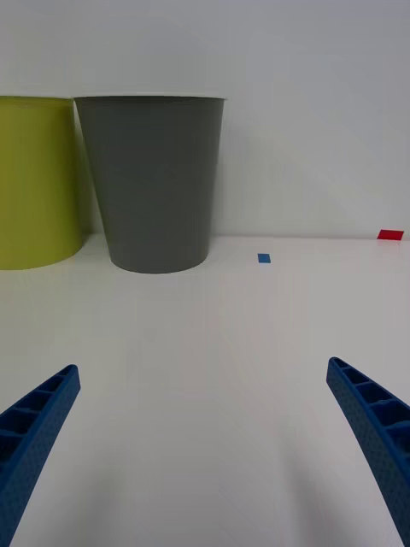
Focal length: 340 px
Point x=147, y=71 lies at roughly 515 millimeters from the camera.
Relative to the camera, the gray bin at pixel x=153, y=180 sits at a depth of 414 millimeters.
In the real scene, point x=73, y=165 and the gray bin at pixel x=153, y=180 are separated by 170 millimeters, point to point.
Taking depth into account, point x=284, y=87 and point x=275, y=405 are 476 millimeters apart.
